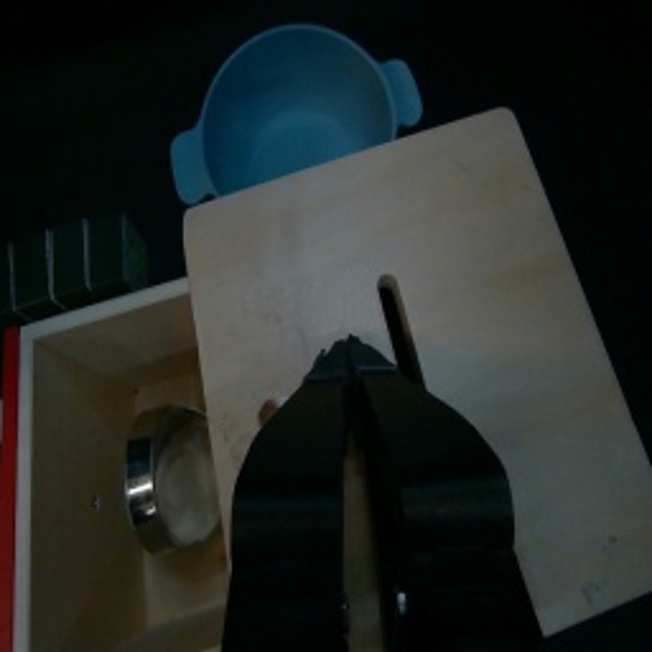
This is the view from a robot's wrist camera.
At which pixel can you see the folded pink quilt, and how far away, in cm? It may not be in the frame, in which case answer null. null
Point to a wooden box. It may not be in the frame, in which case answer null. (408, 230)
Report the depth value at pixel (424, 571). Round it. About 7 centimetres
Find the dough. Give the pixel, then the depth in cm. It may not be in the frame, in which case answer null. null
Depth order question: does pixel (332, 523) come after pixel (480, 352) going away from the camera? Answer yes or no. No
